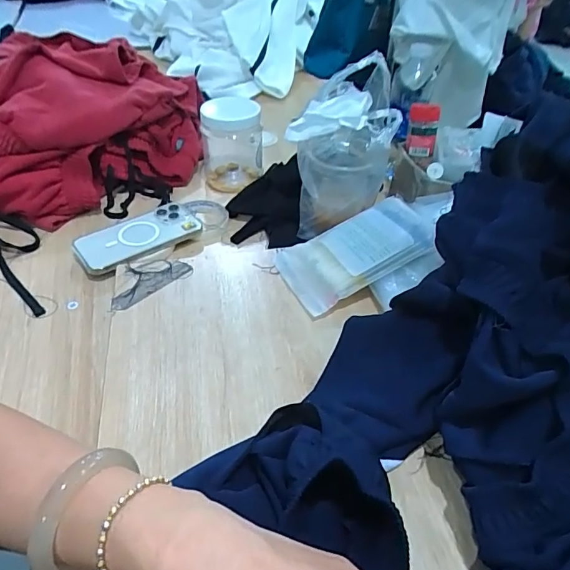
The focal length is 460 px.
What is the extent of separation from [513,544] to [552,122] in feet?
1.08

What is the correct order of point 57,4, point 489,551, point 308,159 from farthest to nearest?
1. point 57,4
2. point 308,159
3. point 489,551

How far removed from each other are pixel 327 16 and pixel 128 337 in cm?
61.2

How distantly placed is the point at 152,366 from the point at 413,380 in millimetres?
243

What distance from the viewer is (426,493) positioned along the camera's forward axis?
1.190ft

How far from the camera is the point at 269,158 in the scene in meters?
0.92

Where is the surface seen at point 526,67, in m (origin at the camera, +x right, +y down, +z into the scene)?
(0.425, -0.383, 0.807)

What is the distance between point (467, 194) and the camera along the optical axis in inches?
16.13

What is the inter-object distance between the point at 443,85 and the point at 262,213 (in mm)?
369

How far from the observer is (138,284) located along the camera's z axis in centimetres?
52.2

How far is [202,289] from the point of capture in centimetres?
51.9

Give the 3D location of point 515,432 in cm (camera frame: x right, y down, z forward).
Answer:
(15.9, 10.2, 31.6)

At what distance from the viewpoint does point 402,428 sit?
1.215ft

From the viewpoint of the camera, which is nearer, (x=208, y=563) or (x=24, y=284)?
(x=208, y=563)

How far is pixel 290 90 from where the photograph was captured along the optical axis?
3.396 ft

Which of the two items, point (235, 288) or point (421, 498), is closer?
point (421, 498)

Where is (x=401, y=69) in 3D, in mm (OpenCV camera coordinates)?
(178, -329, 701)

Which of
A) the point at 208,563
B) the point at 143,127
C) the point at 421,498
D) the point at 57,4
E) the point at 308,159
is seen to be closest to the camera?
the point at 208,563

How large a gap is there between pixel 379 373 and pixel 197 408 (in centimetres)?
16.4

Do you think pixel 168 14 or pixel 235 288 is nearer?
pixel 235 288

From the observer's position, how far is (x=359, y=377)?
1.325 feet

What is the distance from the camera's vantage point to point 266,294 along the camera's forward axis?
52.1cm

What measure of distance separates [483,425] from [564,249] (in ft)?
0.47
